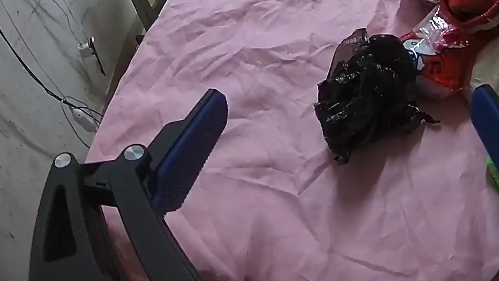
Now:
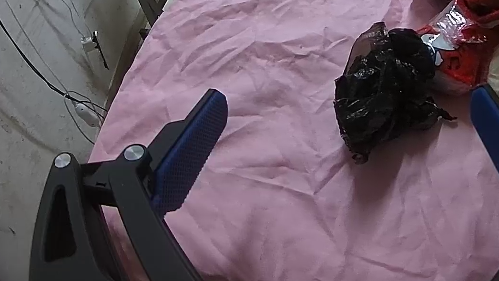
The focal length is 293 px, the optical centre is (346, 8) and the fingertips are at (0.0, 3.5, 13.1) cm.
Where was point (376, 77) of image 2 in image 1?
[357, 82]
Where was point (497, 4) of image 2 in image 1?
[479, 10]
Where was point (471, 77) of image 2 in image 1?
[453, 81]
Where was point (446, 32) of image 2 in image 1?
[428, 38]
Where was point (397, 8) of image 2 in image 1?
[383, 14]
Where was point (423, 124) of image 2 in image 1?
[405, 128]
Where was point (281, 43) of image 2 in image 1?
[269, 49]
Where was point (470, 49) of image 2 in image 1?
[452, 54]
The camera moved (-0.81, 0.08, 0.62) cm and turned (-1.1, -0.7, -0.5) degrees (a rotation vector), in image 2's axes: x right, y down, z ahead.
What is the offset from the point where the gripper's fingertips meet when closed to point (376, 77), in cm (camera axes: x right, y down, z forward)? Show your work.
In image 1: (357, 82)
Lens distortion: too large to triangulate
Depth by eye ≈ 14.2 cm
Right of the camera = (x − centre x) × depth / focal length = (376 − 346) × 14.2 / 293 = 1.5 cm
Down from the camera = (y − centre y) × depth / focal length = (77 − 8) × 14.2 / 293 = 3.3 cm
From the fingertips = (right, down, depth) − fingertips = (1.5, 3.3, 14.2) − (0.0, 3.5, 13.1) = (1.5, -0.2, 1.1) cm
Between the fingers? maybe
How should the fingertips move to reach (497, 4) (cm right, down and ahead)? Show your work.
In image 1: (479, 10)
Lens distortion: too large to triangulate
Depth by eye ≈ 16.3 cm
Right of the camera ≈ 9.3 cm
Down from the camera ≈ -0.3 cm
From the fingertips = (right, down, depth) − fingertips = (9.3, -0.3, 16.3) − (0.0, 3.5, 13.1) = (9.3, -3.8, 3.2) cm
Between the fingers? no
